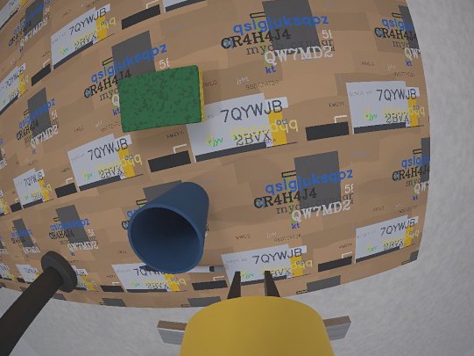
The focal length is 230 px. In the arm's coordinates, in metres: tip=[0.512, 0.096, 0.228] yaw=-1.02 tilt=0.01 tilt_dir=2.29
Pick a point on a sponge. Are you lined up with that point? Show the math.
Sponge: pixel (162, 98)
Going straight down, the gripper lands at: (250, 203)
Offset right in the image: about -0.088 m
Offset up in the image: about 0.126 m
Image right, in the arm's axes = (cos(yaw), sin(yaw)) = (cos(-1.02), sin(-1.02)) = (0.523, -0.852)
Image up, in the arm's axes = (-sin(yaw), cos(yaw)) = (0.852, 0.523)
Move = offset right * image right + offset up * image up = -0.088 * (0.523, -0.852) + 0.126 * (0.852, 0.523) = (0.061, 0.141) m
Goal = tip + move = (0.512, 0.096) + (0.061, 0.141) = (0.573, 0.237) m
Length of the move = sqrt(0.061^2 + 0.141^2) = 0.154 m
Lined up (within 0.02 m)? 0.154 >= 0.02, so no
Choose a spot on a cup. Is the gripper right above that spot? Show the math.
Cup: pixel (170, 230)
Going straight down, the gripper lands at: (250, 203)
Offset right in the image: about -0.090 m
Offset up in the image: about -0.016 m
Image right, in the arm's axes = (cos(yaw), sin(yaw)) = (cos(-1.02), sin(-1.02)) = (0.523, -0.852)
Image up, in the arm's axes = (-sin(yaw), cos(yaw)) = (0.852, 0.523)
Move = offset right * image right + offset up * image up = -0.090 * (0.523, -0.852) + (-0.016) * (0.852, 0.523) = (-0.061, 0.068) m
Goal = tip + move = (0.512, 0.096) + (-0.061, 0.068) = (0.451, 0.164) m
Length of the move = sqrt((-0.061)^2 + 0.068^2) = 0.091 m
Lined up (within 0.02 m)? 0.091 >= 0.02, so no
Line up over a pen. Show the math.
Pen: pixel (195, 270)
Going straight down, the gripper lands at: (250, 203)
Offset right in the image: about -0.076 m
Offset up in the image: about -0.095 m
Image right, in the arm's axes = (cos(yaw), sin(yaw)) = (cos(-1.02), sin(-1.02)) = (0.523, -0.852)
Image up, in the arm's axes = (-sin(yaw), cos(yaw)) = (0.852, 0.523)
Move = offset right * image right + offset up * image up = -0.076 * (0.523, -0.852) + (-0.095) * (0.852, 0.523) = (-0.121, 0.015) m
Goal = tip + move = (0.512, 0.096) + (-0.121, 0.015) = (0.391, 0.111) m
Length of the move = sqrt((-0.121)^2 + 0.015^2) = 0.122 m
Lined up to begin with (within 0.02 m)? 0.122 >= 0.02, so no
